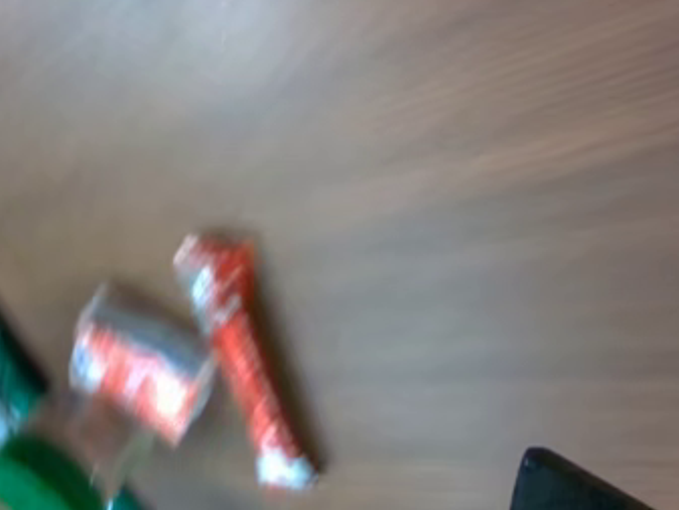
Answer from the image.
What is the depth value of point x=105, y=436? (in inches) 13.2 in
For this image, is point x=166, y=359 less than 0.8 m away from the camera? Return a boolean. True
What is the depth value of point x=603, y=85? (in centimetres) 19.8 cm
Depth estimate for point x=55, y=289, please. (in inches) 13.7 in
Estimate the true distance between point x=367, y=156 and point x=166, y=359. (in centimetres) 14.8 cm
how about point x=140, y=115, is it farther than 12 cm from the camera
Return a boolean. True
